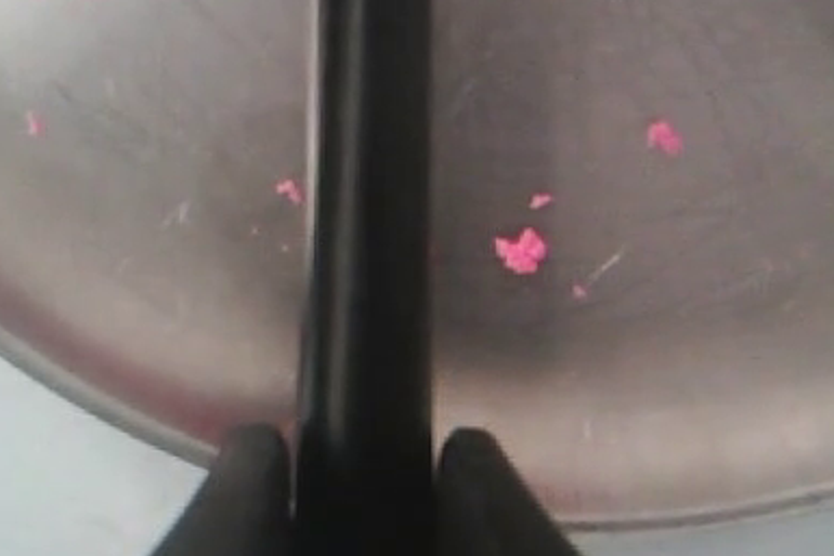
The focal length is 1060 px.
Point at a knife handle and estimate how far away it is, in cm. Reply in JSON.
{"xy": [369, 243], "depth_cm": 12.6}
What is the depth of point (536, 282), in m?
0.152
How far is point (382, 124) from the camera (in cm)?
12.9
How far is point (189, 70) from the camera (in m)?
0.151
